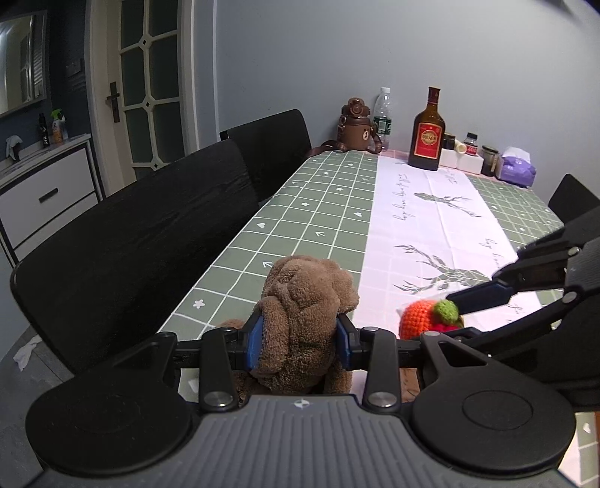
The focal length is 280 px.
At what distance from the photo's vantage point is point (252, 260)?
1.243 ft

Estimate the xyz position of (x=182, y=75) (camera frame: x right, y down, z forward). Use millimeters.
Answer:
(-512, -747, 942)

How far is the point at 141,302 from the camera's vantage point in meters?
0.28

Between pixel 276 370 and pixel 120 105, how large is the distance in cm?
173.8

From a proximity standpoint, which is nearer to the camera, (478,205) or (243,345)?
(243,345)

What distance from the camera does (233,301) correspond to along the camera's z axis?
315 mm

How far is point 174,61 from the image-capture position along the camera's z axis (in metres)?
1.00

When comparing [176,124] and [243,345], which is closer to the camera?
[243,345]

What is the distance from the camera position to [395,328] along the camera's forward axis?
28.8 centimetres

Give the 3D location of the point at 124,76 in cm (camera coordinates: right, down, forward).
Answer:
(-99.1, -97.6, 109.7)

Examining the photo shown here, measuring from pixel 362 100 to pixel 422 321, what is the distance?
0.83m

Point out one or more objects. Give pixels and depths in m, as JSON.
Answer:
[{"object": "green-checked tablecloth", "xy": [319, 210], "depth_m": 0.502}, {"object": "brown plush bear", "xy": [304, 315], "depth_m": 0.136}]

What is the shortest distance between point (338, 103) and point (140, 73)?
1089 mm

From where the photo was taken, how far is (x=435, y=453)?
0.04 meters

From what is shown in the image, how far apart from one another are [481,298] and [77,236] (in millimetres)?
353

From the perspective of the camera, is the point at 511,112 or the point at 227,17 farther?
the point at 227,17

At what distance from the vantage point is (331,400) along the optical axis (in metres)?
0.06

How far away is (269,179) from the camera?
57.7 centimetres
